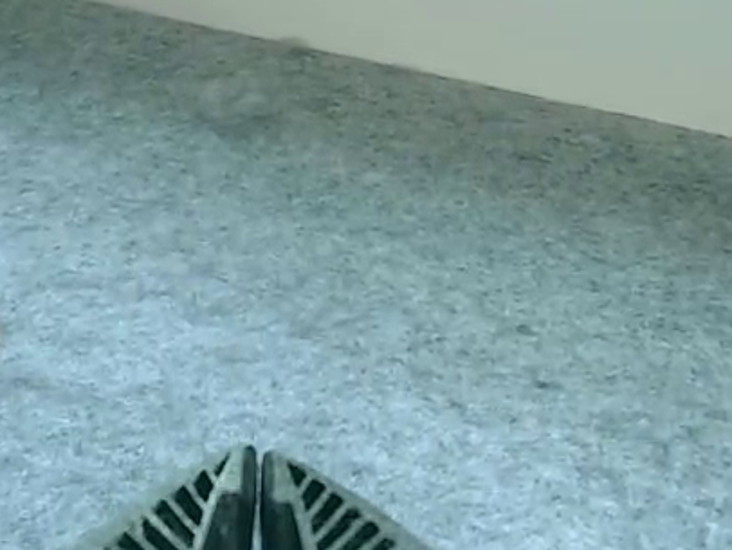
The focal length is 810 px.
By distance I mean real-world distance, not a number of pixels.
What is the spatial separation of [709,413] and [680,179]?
145 mm

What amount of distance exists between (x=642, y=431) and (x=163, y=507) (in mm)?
187

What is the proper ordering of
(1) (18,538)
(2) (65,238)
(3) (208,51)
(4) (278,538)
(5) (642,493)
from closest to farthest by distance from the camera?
(4) (278,538)
(1) (18,538)
(5) (642,493)
(2) (65,238)
(3) (208,51)

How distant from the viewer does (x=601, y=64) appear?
419 millimetres

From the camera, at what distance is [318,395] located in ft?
0.85

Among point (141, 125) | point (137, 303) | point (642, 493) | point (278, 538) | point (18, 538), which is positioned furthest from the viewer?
point (141, 125)

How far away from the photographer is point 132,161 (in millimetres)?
367

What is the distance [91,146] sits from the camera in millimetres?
375

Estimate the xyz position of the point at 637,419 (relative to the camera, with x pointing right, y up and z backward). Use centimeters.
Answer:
(8.5, -4.6, -26.0)

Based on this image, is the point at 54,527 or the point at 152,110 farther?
the point at 152,110

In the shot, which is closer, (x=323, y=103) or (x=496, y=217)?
(x=496, y=217)

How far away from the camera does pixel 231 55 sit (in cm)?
46.0

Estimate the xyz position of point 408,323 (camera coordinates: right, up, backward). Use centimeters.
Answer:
(1.5, -1.7, -29.0)

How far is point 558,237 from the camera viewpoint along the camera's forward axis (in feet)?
1.10

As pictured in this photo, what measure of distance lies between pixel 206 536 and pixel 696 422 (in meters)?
0.20

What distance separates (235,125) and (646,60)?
0.20 meters

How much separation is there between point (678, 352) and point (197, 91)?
0.27 metres

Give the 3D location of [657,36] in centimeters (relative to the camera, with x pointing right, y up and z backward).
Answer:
(13.8, 11.3, -40.2)

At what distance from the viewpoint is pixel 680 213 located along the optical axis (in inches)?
13.95

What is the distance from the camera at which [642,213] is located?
0.35m

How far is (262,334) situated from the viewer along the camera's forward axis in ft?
0.92

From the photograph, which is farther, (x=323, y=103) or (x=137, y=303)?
(x=323, y=103)

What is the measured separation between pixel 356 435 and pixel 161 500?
14.2cm
